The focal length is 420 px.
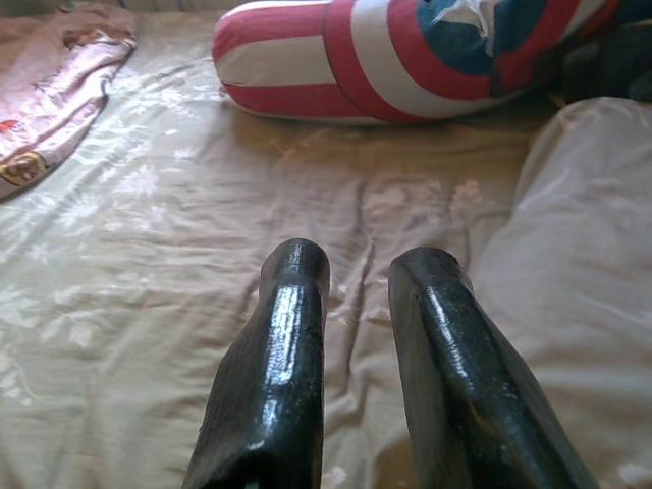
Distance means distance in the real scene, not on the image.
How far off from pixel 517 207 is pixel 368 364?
273 mm

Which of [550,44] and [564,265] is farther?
[550,44]

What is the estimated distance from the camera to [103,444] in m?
0.389

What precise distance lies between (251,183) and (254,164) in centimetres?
5.6

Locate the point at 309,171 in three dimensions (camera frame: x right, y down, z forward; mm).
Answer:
(-35, -124, 690)

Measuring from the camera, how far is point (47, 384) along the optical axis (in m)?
0.436

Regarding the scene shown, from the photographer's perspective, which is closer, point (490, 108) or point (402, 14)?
point (402, 14)

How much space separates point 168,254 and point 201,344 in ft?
0.543

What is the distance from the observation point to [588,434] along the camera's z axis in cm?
26.8

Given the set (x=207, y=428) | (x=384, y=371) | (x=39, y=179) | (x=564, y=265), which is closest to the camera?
(x=207, y=428)

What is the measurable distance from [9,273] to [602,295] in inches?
27.41

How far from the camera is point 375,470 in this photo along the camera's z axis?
0.341 meters

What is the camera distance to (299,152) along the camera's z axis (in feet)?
2.397

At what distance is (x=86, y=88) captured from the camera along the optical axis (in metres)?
0.888

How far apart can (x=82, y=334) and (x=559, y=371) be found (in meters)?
0.492

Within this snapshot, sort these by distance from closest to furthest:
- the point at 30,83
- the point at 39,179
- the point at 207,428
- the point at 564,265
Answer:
the point at 207,428
the point at 564,265
the point at 39,179
the point at 30,83

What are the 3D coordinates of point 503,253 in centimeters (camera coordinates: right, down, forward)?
(18.8, 0.8, 44.7)

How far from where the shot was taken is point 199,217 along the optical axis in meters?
0.622

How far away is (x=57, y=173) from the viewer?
719mm

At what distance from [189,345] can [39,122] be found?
63.6cm

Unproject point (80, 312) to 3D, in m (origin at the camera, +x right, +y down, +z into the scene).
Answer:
(-0.306, 0.081, 0.503)

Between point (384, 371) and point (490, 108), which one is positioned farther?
point (490, 108)

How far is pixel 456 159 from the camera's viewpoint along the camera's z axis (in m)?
0.677
